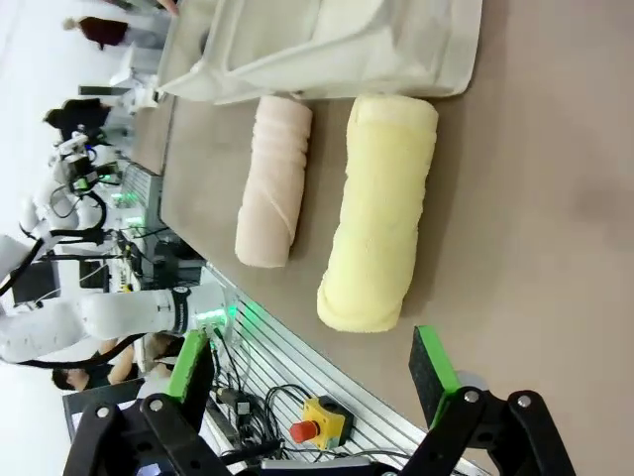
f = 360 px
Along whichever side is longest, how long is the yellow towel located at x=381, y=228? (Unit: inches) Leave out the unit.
8.1
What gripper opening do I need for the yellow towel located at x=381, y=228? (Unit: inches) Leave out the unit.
2.8
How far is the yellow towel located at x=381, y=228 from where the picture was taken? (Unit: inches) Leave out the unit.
11.7
